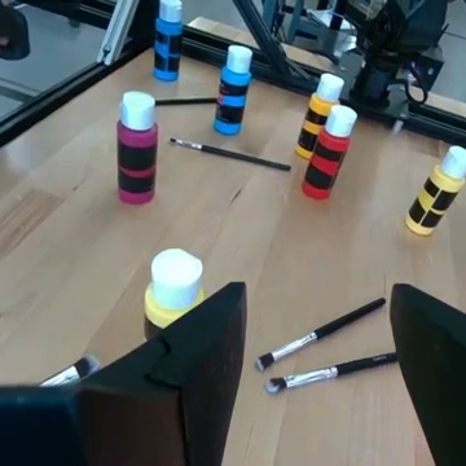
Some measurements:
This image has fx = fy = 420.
Prompt: If a wipe transition reveals the image starting from the right edge, is the gripper revealed before or after the pink black-banded bottle located at (137, 146)?
1) before
2) after
Response: 1

Prompt: Discarding the one that sits lower in the picture, which of the yellow bottle located at (174, 288) or the pink black-banded bottle located at (137, 146) is kept?
1) the yellow bottle
2) the pink black-banded bottle
Response: 2

